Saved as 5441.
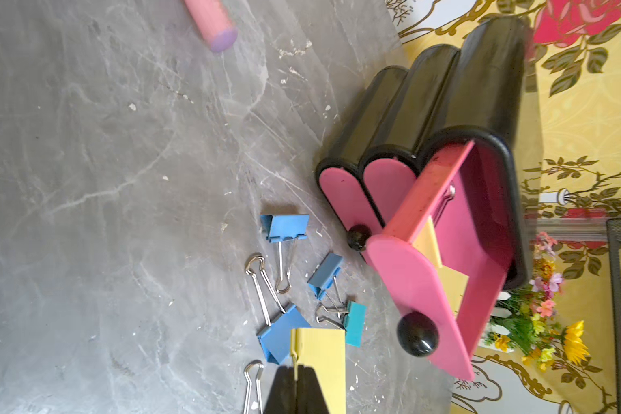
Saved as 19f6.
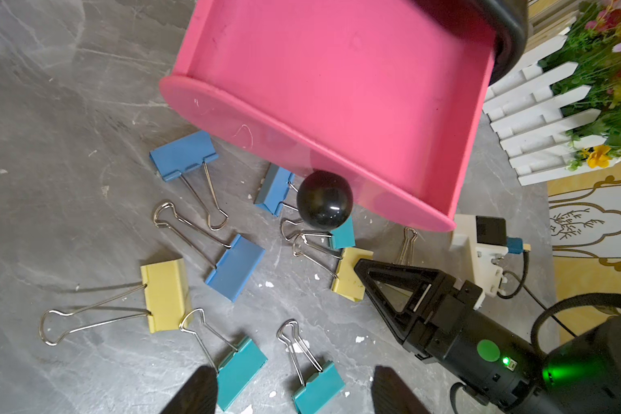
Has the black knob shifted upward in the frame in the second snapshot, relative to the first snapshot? yes
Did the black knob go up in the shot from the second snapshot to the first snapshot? no
